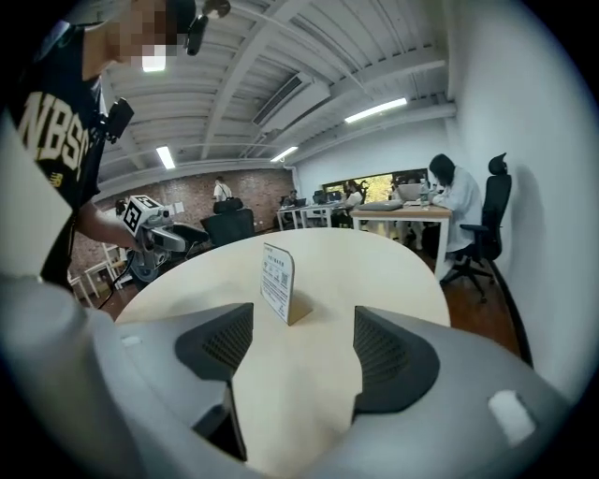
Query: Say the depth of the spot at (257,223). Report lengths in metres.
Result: 4.79 m
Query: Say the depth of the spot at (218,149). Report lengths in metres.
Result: 3.21 m
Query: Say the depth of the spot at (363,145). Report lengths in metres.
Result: 3.24 m
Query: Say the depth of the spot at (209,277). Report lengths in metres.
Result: 0.41 m
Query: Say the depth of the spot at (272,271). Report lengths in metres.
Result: 0.25 m
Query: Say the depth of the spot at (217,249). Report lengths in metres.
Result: 0.75 m
